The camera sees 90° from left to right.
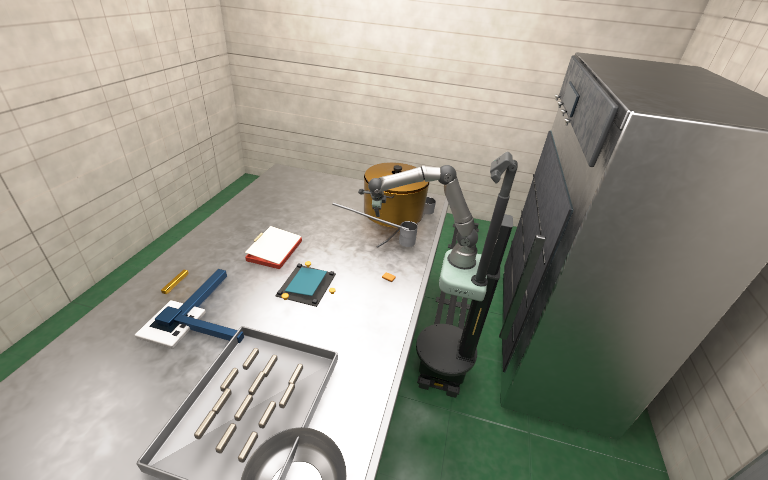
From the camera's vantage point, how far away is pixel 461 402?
8.355ft

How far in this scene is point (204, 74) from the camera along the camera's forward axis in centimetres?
390.5

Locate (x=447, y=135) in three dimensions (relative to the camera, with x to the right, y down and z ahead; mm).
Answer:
(670, -1102, 4040)

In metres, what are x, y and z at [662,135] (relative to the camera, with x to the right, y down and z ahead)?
(1.035, -0.388, 1.424)

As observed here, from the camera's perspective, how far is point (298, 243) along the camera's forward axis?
7.878ft

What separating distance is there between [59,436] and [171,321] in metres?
0.552

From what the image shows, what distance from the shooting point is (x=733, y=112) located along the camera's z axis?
1503 mm

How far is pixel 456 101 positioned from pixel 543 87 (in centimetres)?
80.5

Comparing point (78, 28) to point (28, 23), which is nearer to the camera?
point (28, 23)

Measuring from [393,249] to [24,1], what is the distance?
269.0 cm

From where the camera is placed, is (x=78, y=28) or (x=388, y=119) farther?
(x=388, y=119)

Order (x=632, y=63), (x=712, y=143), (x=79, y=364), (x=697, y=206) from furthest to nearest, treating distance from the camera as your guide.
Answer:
(x=632, y=63) > (x=79, y=364) > (x=697, y=206) > (x=712, y=143)

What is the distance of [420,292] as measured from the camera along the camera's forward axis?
6.840 ft

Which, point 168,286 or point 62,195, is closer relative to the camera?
point 168,286

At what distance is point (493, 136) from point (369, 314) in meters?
2.700

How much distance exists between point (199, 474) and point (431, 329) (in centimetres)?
172.7

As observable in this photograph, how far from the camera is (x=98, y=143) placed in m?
2.956

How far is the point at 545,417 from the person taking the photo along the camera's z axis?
246.8 centimetres

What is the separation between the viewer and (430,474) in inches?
85.36

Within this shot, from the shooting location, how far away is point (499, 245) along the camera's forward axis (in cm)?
201.0

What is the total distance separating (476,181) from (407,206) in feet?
6.324

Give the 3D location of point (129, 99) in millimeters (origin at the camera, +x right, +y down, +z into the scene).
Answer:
(-2083, -1150, 3136)

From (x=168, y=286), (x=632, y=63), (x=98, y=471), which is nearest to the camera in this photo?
(x=98, y=471)
